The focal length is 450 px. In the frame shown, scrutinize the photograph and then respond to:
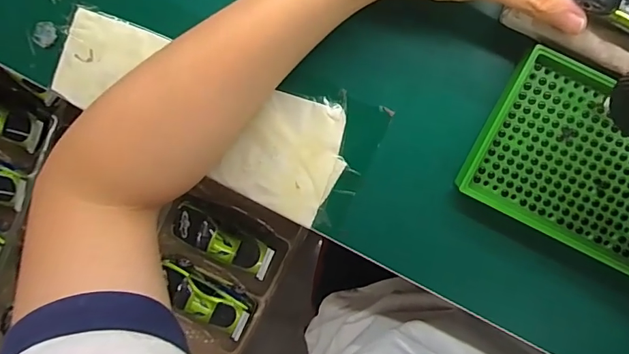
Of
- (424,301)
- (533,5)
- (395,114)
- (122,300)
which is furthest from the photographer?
(424,301)

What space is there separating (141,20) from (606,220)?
311mm

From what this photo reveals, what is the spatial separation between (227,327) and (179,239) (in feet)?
0.400

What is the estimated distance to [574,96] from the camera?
23.5cm

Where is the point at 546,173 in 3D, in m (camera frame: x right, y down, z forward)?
(0.134, -0.002, 0.245)

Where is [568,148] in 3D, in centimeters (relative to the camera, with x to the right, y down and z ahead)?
(14.4, -1.6, 24.0)

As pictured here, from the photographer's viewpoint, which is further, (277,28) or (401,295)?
(401,295)

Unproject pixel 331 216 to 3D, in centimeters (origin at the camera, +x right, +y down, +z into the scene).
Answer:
(1.2, 2.5, 29.0)

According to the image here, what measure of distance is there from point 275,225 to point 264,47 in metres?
0.315

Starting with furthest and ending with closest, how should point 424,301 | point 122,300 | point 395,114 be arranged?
point 424,301 → point 395,114 → point 122,300

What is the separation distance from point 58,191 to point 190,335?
392 millimetres

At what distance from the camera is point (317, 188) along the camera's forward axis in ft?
0.941

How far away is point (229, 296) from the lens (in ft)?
1.881

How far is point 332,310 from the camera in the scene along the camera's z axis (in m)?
0.484

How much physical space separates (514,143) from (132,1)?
252mm

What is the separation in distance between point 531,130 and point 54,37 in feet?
0.979

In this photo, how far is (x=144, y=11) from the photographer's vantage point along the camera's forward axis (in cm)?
30.0

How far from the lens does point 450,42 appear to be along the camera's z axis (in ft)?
0.823

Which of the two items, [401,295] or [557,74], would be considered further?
[401,295]

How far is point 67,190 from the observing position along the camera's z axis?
0.264m

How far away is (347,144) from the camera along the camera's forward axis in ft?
0.919

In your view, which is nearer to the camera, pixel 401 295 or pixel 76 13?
pixel 76 13

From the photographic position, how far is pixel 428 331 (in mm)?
354
